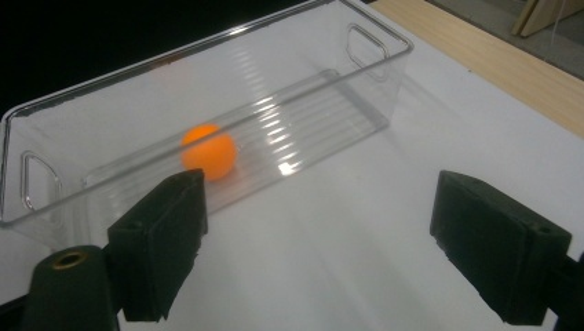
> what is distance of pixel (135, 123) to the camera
Around 0.244 metres.
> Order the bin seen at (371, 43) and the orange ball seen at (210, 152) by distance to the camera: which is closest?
The orange ball.
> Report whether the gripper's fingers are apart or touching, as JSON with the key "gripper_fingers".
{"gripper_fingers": "apart"}
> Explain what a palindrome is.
A palindrome is a word or phrase that reads the same forwards and backwards, such as "level".
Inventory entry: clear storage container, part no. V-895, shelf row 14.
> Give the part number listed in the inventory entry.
The part number listed is V-895.
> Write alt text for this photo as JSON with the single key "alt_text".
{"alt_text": "An orange ball and a long clear plastic container on a white surface, seen between two dark gripper fingers."}
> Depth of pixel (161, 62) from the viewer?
Around 0.218 metres.
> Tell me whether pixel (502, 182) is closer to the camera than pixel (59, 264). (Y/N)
N.
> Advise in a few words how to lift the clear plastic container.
Hold both end handles, keeping it level.
